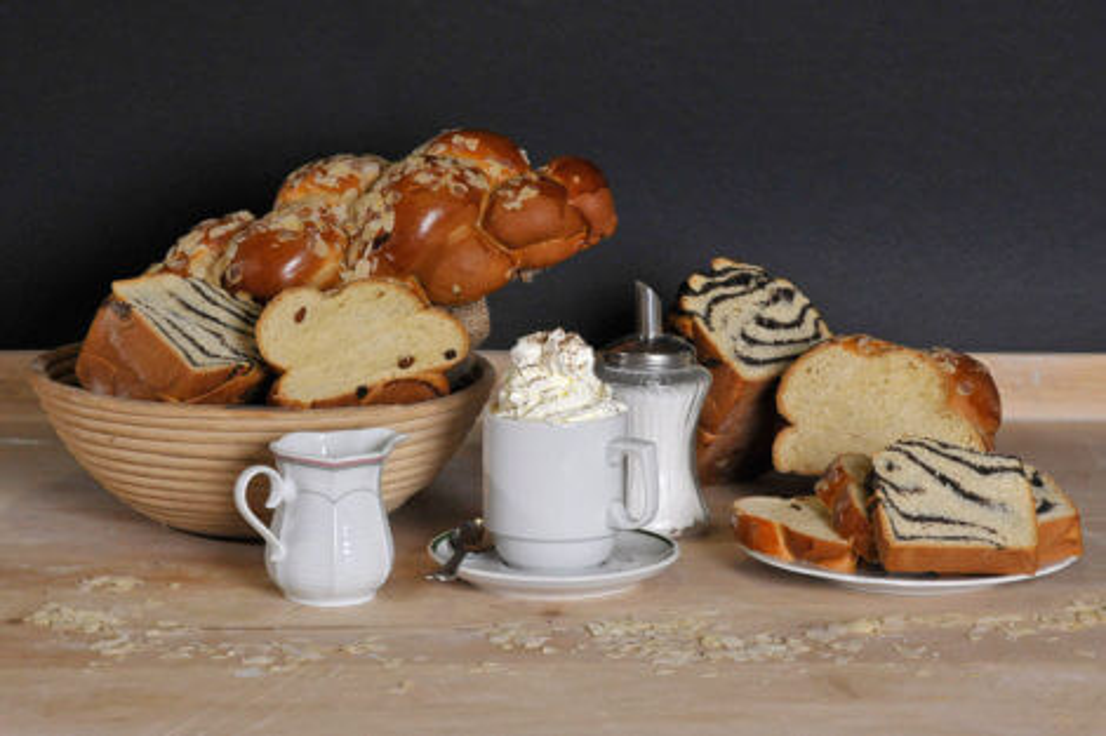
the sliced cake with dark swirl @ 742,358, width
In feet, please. 0.3
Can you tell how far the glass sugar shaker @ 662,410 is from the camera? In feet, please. 4.1
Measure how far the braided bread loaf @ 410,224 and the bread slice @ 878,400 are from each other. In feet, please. 1.0
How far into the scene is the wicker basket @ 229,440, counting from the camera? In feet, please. 3.8
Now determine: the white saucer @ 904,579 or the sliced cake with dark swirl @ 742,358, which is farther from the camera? sliced cake with dark swirl
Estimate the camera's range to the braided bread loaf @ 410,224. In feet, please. 4.1
